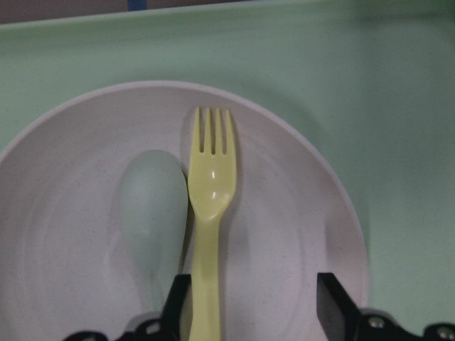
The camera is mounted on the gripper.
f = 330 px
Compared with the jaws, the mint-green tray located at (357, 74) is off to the right.
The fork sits 2.4 in from the gripper's fingertips.
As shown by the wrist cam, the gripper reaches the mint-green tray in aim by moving up.
